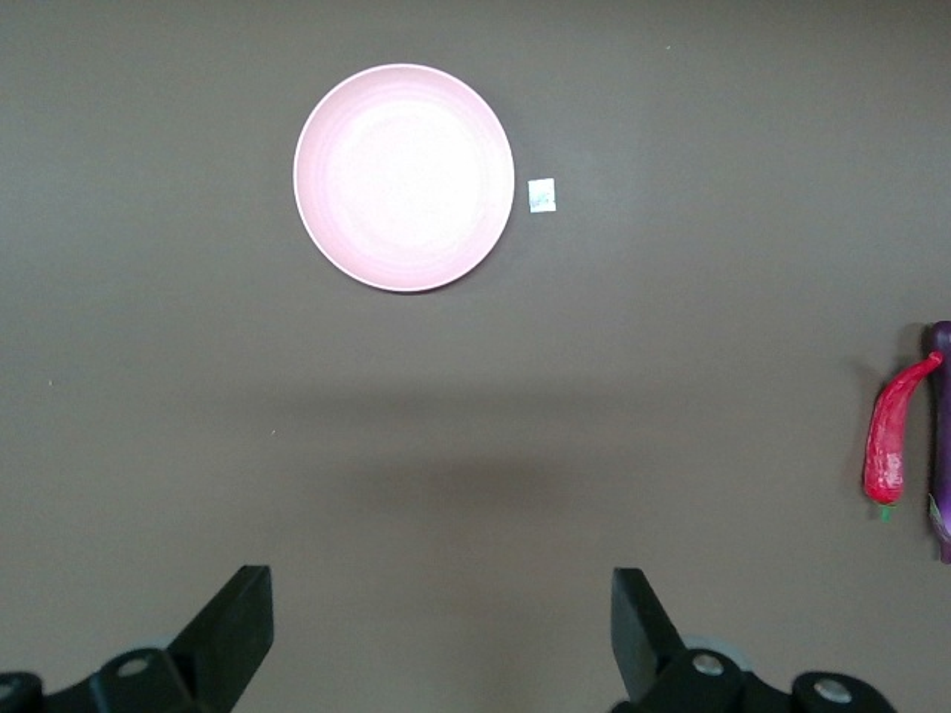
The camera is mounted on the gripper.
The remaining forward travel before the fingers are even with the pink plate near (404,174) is 38.7 centimeters.
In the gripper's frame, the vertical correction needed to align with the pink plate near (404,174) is 20.4 centimeters up.
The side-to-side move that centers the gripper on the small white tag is 6.9 centimeters to the right.
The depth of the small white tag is 54.2 centimeters.
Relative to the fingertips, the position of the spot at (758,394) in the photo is higher.
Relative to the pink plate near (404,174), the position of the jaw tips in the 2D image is lower.
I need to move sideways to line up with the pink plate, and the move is 6.0 centimeters to the left.
